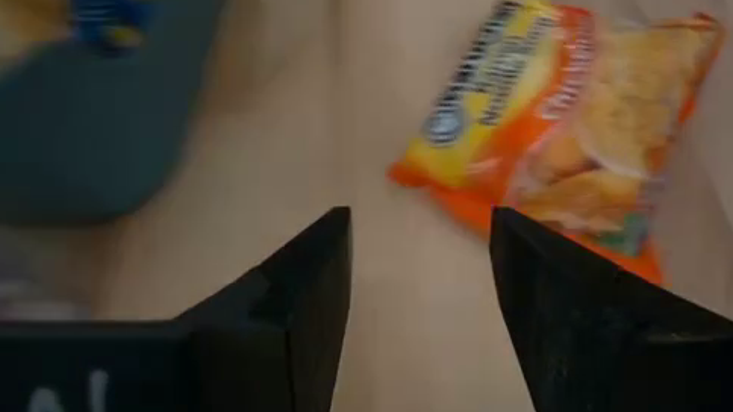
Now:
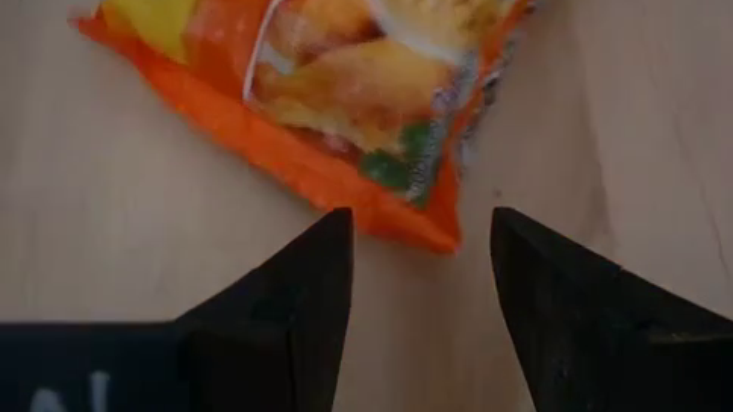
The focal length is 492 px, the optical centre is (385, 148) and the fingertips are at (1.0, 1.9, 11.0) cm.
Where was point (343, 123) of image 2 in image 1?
[580, 217]
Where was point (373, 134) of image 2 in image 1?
[601, 221]
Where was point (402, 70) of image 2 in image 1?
[613, 184]
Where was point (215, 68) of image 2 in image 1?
[490, 193]
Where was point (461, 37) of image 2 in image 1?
[643, 162]
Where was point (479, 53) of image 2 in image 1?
[654, 170]
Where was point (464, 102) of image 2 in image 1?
[651, 199]
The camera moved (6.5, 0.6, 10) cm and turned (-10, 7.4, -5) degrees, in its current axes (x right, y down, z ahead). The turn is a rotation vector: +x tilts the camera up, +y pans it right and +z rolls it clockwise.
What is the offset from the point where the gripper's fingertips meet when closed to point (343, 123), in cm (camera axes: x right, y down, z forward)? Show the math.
In image 1: (580, 217)
Lens distortion: small
Corrected for the turn = (580, 217) rotated by (10, -7.4, 5) degrees = (505, 143)
Disparity in x = 505 − 343 = 162 px
Pixels from centre = 505 − 385 = 120 px
Depth = (focal length × move right − pixels from centre × move ahead) ÷ disparity = (492 × 6.5 − 120 × 10) ÷ 162 = (3198 − 1200) ÷ 162 = 1998 ÷ 162 = 12.3 cm
Right of the camera = (x − centre x) × depth ÷ focal length = (343 − 385) × 12.3 ÷ 492 = -1.1 cm
Down from the camera = (y − centre y) × depth ÷ focal length = (123 − 148) × 12.3 ÷ 492 = -0.6 cm
From the fingertips = (right, down, depth) − fingertips = (-1.1, -0.6, 12.3) − (1.0, 1.9, 11.0) = (-2.1, -2.5, 1.3) cm
Would closing now pinch that exact spot? no
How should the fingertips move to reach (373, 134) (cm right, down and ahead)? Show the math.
In image 1: (601, 221)
Lens distortion: small
Corrected for the turn = (601, 221) rotated by (10, -7.4, 5) degrees = (524, 148)
Disparity in x = 524 − 373 = 151 px
Pixels from centre = 524 − 385 = 139 px
Depth = (focal length × move right − pixels from centre × move ahead) ÷ disparity = (492 × 6.5 − 139 × 10) ÷ 151 = (3198 − 1390) ÷ 151 = 1808 ÷ 151 = 12.0 cm
Right of the camera = (x − centre x) × depth ÷ focal length = (373 − 385) × 12.0 ÷ 492 = -0.3 cm
Down from the camera = (y − centre y) × depth ÷ focal length = (134 − 148) × 12.0 ÷ 492 = -0.3 cm
From the fingertips = (right, down, depth) − fingertips = (-0.3, -0.3, 12.0) − (1.0, 1.9, 11.0) = (-1.3, -2.2, 1.0) cm
Would closing now pinch that exact spot? no
